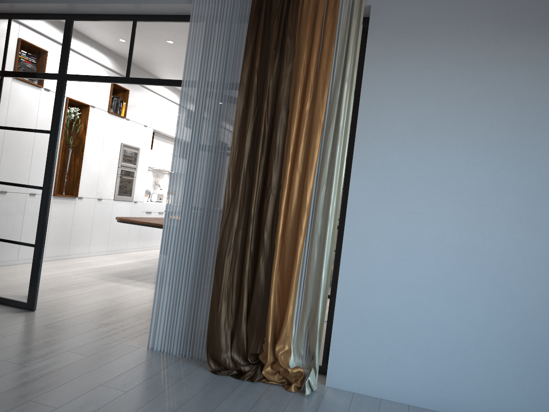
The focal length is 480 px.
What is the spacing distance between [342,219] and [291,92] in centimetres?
101

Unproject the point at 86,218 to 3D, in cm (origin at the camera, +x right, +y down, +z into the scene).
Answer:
(-301, 39, 759)

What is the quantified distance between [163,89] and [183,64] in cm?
559

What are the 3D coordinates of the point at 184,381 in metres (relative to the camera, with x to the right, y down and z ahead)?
(-0.58, 1.22, 3.08)

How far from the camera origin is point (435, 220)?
10.4ft

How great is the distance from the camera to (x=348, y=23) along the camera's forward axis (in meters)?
3.35

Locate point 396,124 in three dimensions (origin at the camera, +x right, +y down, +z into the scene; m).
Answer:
(0.84, -0.48, 3.29)

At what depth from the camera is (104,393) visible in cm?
276

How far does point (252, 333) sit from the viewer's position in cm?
333

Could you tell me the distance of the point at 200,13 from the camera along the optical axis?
3703mm

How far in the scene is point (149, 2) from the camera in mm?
3865

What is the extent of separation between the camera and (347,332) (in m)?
3.29

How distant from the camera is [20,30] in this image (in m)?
4.47

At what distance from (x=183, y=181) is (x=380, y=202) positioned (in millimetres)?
1497

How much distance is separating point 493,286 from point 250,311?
163 cm

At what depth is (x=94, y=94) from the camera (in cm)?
744

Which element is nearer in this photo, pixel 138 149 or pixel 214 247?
pixel 214 247

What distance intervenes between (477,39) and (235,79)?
5.63 ft

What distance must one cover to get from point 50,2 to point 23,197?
174 cm

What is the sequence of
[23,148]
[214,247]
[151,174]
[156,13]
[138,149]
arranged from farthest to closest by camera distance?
[151,174] → [138,149] → [23,148] → [156,13] → [214,247]

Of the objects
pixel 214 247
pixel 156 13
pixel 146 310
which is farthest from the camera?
pixel 146 310

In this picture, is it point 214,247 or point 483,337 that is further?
point 214,247

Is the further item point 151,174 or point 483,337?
point 151,174
